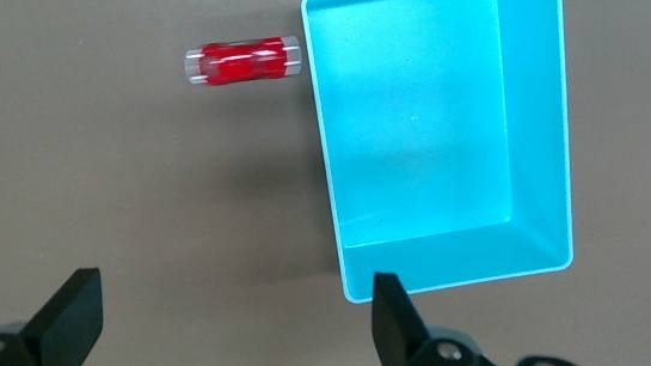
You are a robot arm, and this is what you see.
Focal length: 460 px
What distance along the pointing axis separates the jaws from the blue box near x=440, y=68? Around 0.381 m.
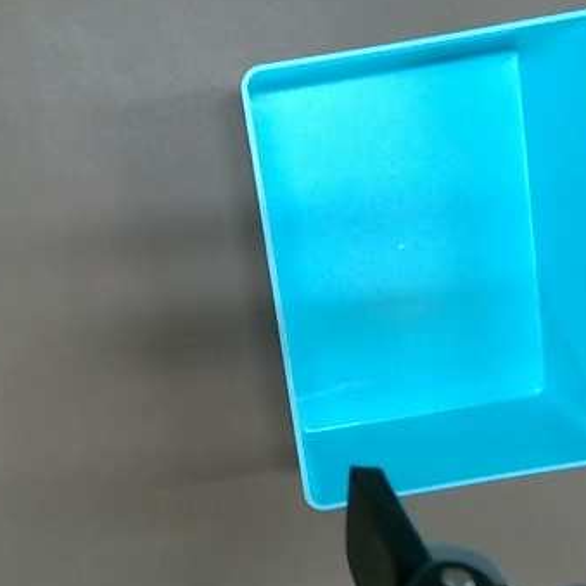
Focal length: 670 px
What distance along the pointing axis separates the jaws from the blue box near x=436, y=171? Around 0.390 m.
